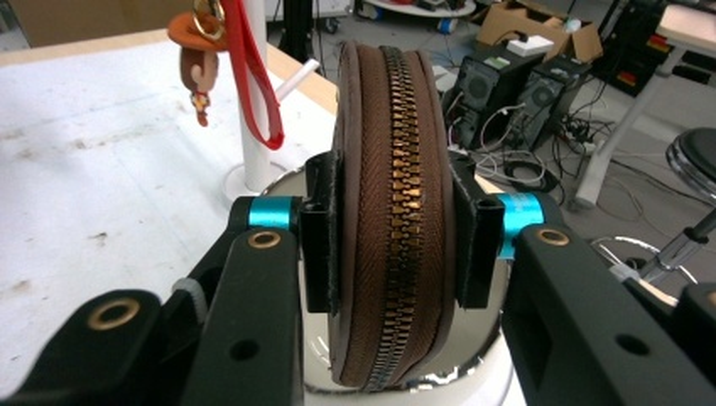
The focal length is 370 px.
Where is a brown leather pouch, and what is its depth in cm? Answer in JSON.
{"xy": [390, 317], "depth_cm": 8.7}
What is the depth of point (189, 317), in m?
0.068
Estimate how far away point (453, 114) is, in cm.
154.5
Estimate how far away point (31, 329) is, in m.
0.206
